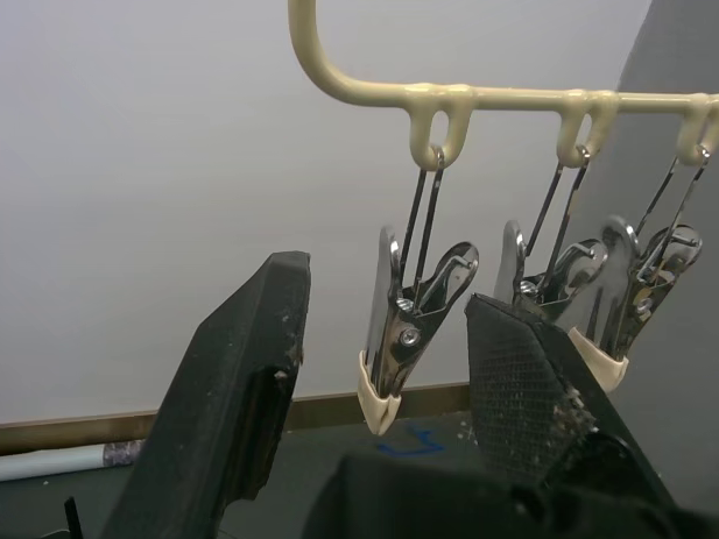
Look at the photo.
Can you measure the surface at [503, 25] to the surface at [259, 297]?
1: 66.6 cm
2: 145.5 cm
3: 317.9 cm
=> 1
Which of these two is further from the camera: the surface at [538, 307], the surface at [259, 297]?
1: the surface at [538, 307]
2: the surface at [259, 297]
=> 1
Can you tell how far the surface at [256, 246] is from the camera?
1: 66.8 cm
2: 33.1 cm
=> 1
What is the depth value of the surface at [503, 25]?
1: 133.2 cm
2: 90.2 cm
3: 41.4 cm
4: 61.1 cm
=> 4
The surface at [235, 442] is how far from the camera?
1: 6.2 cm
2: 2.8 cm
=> 1
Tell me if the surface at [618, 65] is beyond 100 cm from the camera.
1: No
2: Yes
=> 1
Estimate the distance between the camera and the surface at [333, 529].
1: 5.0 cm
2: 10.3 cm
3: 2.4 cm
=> 1
